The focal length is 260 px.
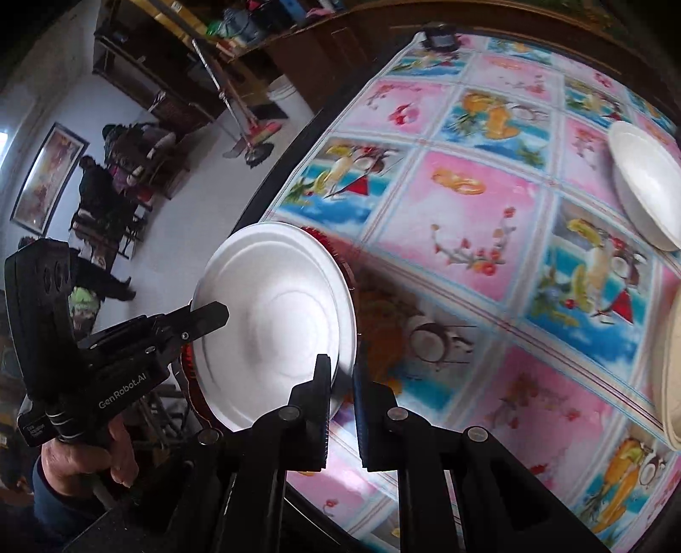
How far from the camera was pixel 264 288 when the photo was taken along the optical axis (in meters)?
0.194

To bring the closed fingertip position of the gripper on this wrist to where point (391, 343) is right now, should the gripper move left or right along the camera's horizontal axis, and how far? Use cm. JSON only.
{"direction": "right", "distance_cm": 4.3}

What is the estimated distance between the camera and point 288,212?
0.302m

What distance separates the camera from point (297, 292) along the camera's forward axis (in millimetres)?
184

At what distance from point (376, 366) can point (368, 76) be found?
45.5cm

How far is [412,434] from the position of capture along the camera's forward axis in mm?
69

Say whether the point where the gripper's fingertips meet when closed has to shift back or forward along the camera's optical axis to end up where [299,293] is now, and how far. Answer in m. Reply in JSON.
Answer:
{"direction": "forward", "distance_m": 0.054}

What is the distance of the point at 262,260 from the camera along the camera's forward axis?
18.2cm

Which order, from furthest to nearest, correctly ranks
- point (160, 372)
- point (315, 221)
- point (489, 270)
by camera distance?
1. point (315, 221)
2. point (489, 270)
3. point (160, 372)

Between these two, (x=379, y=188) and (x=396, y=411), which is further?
(x=379, y=188)

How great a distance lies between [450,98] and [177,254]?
2.250 metres

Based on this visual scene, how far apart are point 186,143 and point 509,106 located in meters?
4.255

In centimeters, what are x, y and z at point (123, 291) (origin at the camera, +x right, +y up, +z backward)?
(-241.4, 2.3, -223.7)

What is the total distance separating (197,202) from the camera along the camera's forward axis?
2.022 metres

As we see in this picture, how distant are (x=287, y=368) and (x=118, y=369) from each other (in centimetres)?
11.8

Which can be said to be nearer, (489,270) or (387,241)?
(489,270)

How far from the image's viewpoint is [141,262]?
7.665 feet

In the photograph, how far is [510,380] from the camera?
15.5 centimetres

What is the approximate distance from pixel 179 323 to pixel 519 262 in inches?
10.30

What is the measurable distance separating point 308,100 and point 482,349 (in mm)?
1832

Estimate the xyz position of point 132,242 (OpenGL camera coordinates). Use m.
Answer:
(-2.747, 0.693, -2.688)

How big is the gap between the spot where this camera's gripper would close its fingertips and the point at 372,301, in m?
0.103

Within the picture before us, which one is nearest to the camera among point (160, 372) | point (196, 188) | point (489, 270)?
point (160, 372)

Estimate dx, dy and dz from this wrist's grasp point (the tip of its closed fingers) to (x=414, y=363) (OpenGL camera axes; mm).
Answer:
(59, -18, -64)

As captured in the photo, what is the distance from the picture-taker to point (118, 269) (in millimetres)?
2808

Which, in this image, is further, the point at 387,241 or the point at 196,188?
the point at 196,188

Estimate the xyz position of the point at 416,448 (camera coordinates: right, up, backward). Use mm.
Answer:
(23, -44, -63)
